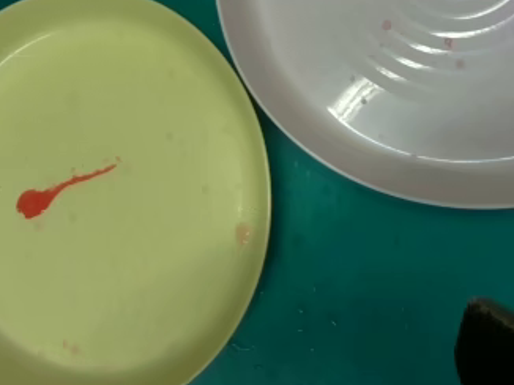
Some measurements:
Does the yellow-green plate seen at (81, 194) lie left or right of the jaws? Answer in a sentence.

Relative to the gripper, the yellow-green plate seen at (81, 194) is on the left.

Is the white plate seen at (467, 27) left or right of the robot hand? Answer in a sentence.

To bring the tool in line with the white plate seen at (467, 27), nudge it right.

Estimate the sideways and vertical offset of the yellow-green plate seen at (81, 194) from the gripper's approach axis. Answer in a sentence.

The alignment correction needed for the yellow-green plate seen at (81, 194) in gripper coordinates is 2.4 in left and 2.1 in down.

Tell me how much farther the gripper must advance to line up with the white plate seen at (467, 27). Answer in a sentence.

The forward offset of the white plate seen at (467, 27) from the gripper's fingertips along the tool axis is 4.5 in.

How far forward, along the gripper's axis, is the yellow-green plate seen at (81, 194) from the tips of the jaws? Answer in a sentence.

The approach depth from the fingertips to the yellow-green plate seen at (81, 194) is about 5.2 in.

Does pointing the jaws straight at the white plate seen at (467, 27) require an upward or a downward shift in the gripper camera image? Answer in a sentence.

For pointing at the white plate seen at (467, 27), the required shift in the wrist image is up.

